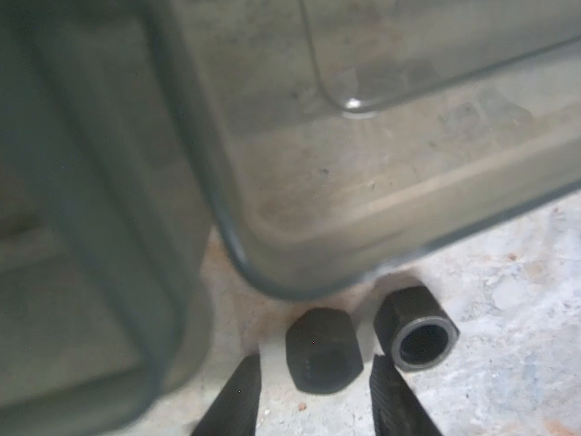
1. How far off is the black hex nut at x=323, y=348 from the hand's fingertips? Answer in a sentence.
The straight-line distance between the gripper tips and the black hex nut at x=323, y=348 is 15 millimetres.
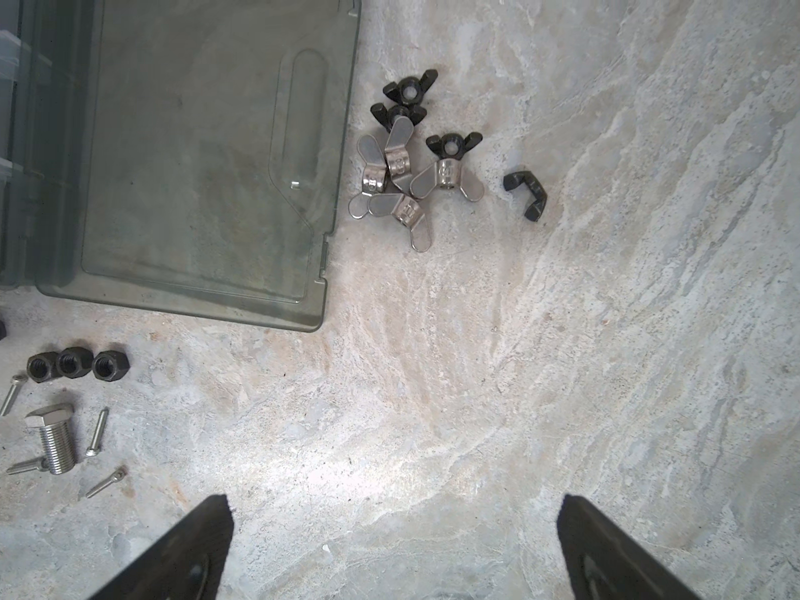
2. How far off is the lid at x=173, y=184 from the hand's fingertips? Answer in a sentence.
The straight-line distance between the gripper tips and the lid at x=173, y=184 is 287 millimetres.
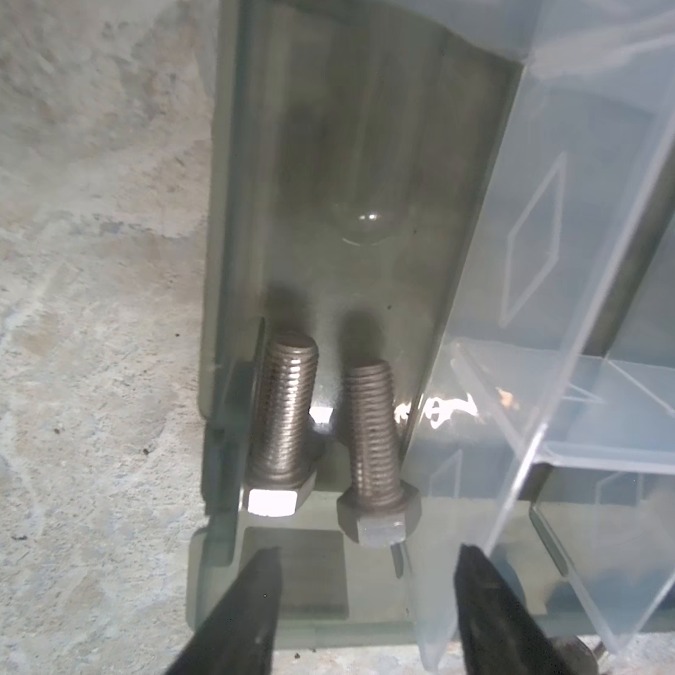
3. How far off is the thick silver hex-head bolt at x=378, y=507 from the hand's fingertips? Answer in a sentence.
The straight-line distance between the gripper tips and the thick silver hex-head bolt at x=378, y=507 is 33 millimetres.
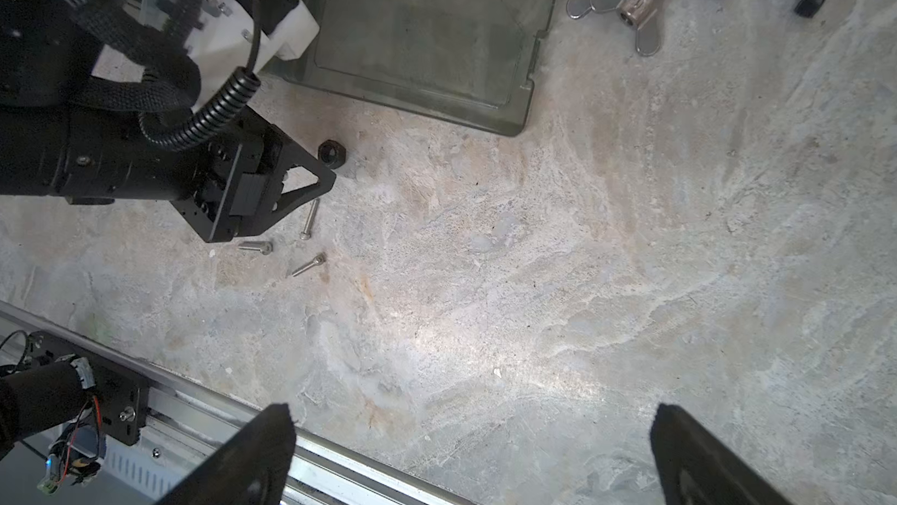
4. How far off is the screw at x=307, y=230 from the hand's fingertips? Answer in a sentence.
The straight-line distance between the gripper tips and the screw at x=307, y=230 is 285 millimetres.
